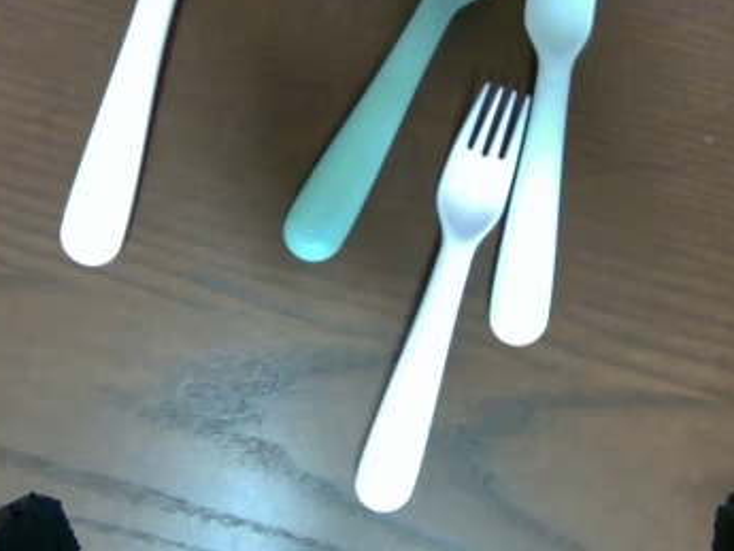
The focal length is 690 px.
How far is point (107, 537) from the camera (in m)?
0.26
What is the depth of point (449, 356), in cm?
26.1
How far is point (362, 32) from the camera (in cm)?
25.3
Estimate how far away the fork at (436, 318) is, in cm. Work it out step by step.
Real size ~ 16.4 cm
Opposite edges: (381, 512), (501, 91)
Size in the image = sqrt((501 - 381)**2 + (512 - 91)**2) = 438 px
Depth = focal length * real size / size in the image = 690 * 16.4 / 438 = 25.8 cm
